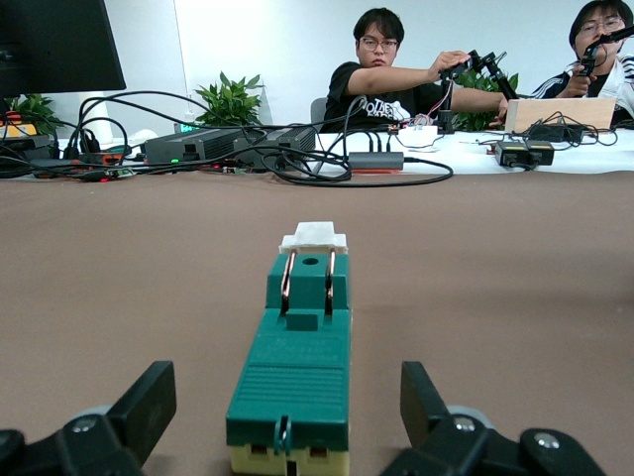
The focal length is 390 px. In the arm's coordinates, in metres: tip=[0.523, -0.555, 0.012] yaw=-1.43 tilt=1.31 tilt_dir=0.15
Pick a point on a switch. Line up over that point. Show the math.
Switch: pixel (294, 370)
Where the gripper would land: (295, 387)
Offset right in the image ≈ 0.000 m
Offset up in the image ≈ -0.006 m (as if seen from straight overhead; perspective puts the point's pixel above the landing spot)
Image right, in the arm's axes = (cos(yaw), sin(yaw)) = (cos(-1.43), sin(-1.43)) = (0.140, -0.990)
Image up, in the arm's axes = (-sin(yaw), cos(yaw)) = (0.990, 0.140)
Move = offset right × image right + offset up × image up = 0.000 × (0.140, -0.990) + (-0.006) × (0.990, 0.140) = (-0.006, -0.001) m
Goal = tip + move = (0.523, -0.555) + (-0.006, -0.001) = (0.517, -0.556) m
Length of the move = √((-0.006)² + (-0.001)²) = 0.006 m
Lined up before the move (within 0.02 m)? 0.006 < 0.02, so yes
